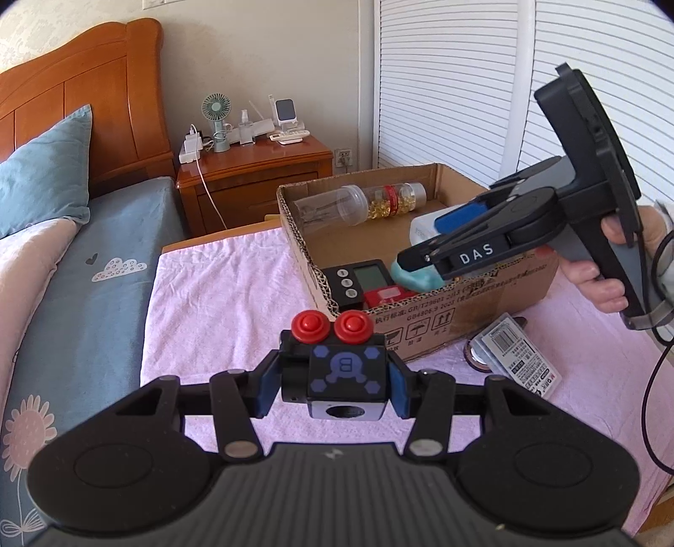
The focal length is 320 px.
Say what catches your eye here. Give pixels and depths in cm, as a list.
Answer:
- cardboard box (464, 319): 25.0 cm
- pink cloth (219, 294): 33.5 cm
- round disc (475, 358): 25.0 cm
- labelled packet (520, 362): 22.8 cm

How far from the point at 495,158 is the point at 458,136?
0.519ft

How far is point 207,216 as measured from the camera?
0.87 metres

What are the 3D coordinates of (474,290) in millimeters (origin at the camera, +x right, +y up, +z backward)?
(110, -6, -229)

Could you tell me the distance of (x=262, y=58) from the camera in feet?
3.12

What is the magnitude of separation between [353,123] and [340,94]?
0.15 m

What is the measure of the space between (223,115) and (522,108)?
2.908 feet

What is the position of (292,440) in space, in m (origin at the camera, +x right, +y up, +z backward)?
(-0.031, -0.118, -0.212)

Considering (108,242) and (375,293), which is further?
(108,242)

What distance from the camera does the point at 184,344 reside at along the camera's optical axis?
0.924ft

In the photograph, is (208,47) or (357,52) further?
(357,52)

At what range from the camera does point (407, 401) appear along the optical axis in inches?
3.96

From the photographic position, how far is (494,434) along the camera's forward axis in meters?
0.06

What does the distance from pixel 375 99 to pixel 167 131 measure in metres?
0.84

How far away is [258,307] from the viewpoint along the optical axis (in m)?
0.32

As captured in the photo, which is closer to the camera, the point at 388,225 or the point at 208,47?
the point at 388,225

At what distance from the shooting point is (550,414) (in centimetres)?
6.3

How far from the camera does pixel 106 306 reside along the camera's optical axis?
441 millimetres
